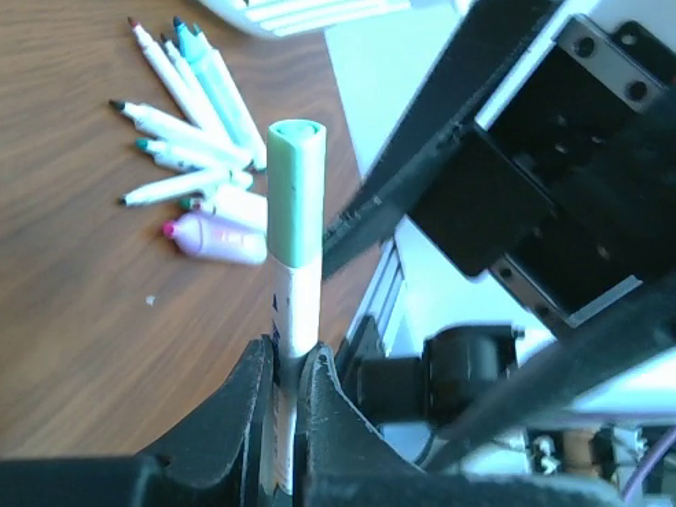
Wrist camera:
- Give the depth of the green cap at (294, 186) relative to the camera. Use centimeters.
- Approximately 11.2 centimeters.
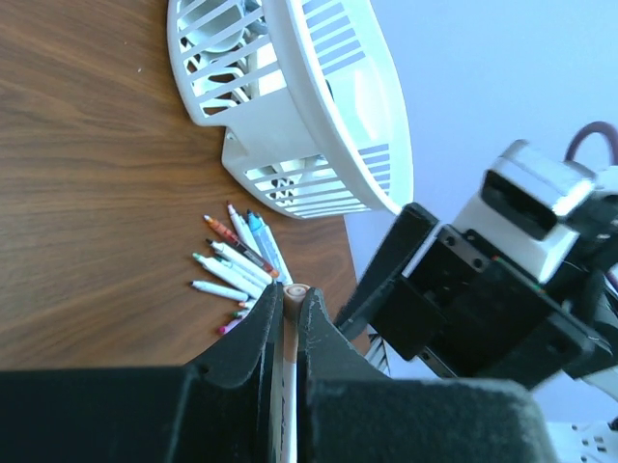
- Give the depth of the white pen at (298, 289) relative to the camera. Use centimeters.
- Approximately 13.9 centimeters.
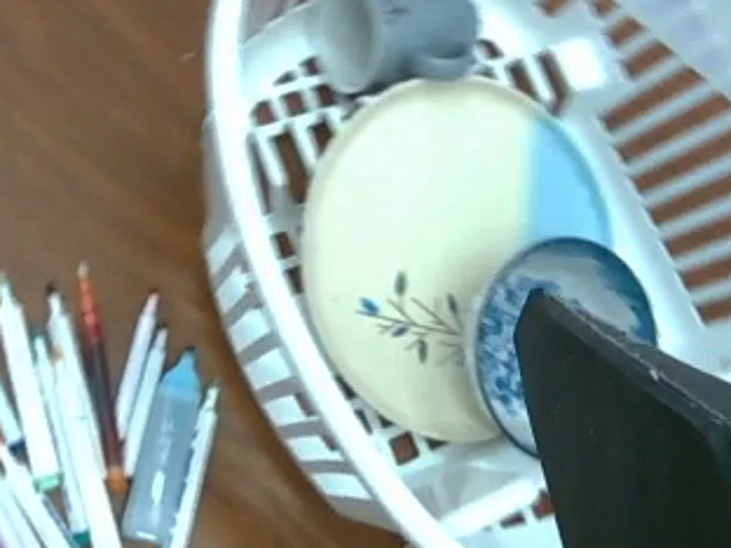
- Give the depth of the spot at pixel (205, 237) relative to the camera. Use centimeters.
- Approximately 49.4 centimeters.
